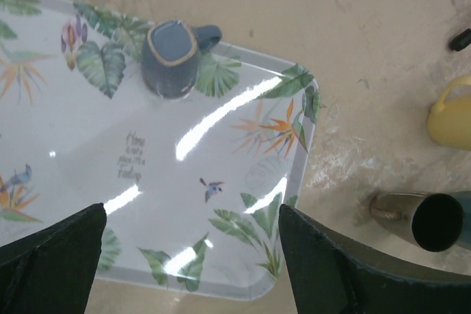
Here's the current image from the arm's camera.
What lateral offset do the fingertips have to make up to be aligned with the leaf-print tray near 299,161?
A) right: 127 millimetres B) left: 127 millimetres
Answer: A)
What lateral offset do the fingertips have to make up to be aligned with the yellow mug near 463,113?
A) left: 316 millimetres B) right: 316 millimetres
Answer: B)
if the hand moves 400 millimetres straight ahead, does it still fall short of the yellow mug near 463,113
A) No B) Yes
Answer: A)
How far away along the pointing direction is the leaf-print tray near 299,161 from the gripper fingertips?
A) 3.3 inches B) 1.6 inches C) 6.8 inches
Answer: C)
